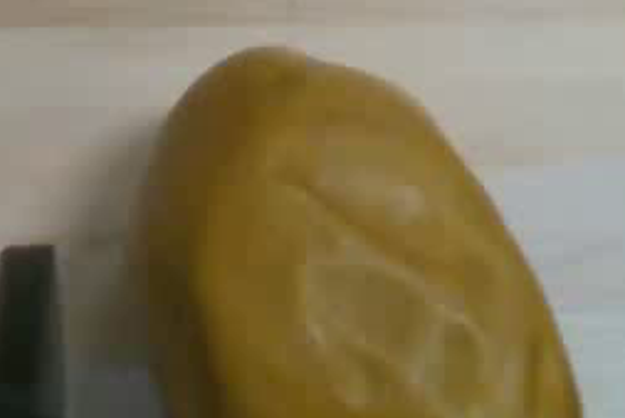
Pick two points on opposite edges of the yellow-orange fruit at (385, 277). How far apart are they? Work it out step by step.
Actual span ≈ 5.0 cm
Endpoints: (145, 303), (528, 263)
Span in pixels = √((528 - 145)² + (303 - 263)²) = 385 px
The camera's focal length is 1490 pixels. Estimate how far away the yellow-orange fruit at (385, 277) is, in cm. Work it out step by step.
Distance = focal length × actual span / span in pixels = 1490 × 5.0 / 385 = 19.4 cm
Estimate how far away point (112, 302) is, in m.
0.239
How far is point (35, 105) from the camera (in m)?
0.247
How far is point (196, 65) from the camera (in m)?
0.250
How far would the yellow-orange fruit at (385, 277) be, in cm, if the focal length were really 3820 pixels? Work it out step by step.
Distance = focal length × actual span / span in pixels = 3820 × 5.0 / 385 = 49.6 cm
